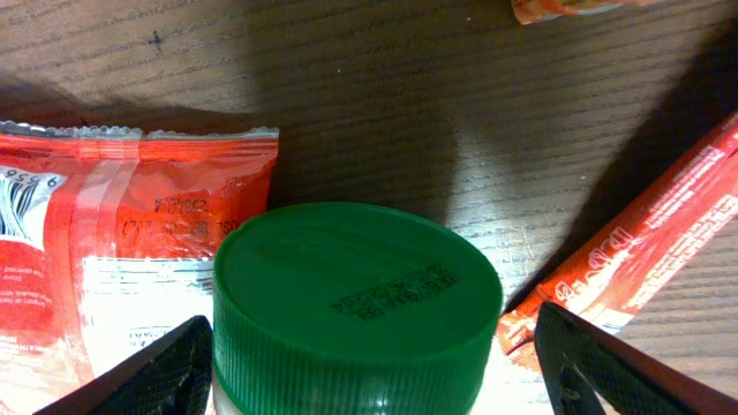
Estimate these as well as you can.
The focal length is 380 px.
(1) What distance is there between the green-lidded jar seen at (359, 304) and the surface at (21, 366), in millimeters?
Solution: 110 mm.
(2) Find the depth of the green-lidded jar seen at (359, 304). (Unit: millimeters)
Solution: 72 mm.
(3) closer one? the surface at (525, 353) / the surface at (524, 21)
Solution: The surface at (524, 21).
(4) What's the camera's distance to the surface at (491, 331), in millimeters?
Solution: 74 mm.
